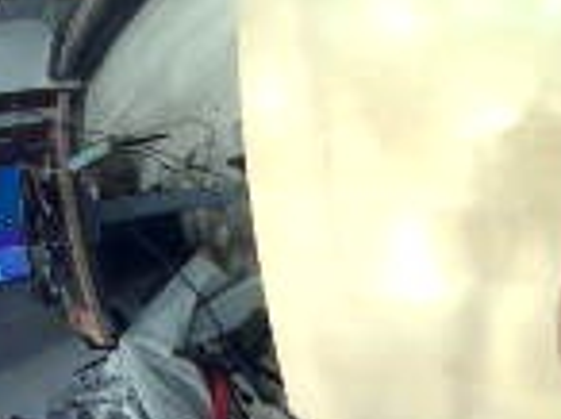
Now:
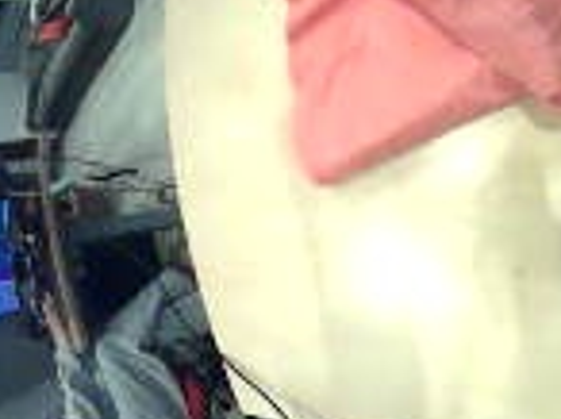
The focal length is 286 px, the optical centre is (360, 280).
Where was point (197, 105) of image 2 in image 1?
[297, 142]
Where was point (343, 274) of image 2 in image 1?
[481, 411]
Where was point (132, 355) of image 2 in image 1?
[164, 359]
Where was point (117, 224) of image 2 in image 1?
[145, 206]
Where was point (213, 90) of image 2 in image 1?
[326, 128]
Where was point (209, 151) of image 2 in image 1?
[314, 217]
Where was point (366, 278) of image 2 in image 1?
out of view
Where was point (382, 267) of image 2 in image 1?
[527, 415]
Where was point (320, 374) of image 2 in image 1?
out of view
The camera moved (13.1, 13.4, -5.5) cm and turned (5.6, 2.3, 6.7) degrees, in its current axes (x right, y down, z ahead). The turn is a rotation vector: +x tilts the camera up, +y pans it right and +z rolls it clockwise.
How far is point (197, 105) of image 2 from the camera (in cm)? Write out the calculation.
Same point in image 1: (297, 142)
Lens distortion: too large to triangulate
Estimated depth ≈ 30.6 cm
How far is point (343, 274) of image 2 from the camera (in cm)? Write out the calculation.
Same point in image 1: (481, 411)
Lens distortion: too large to triangulate
Estimated depth ≈ 28.2 cm
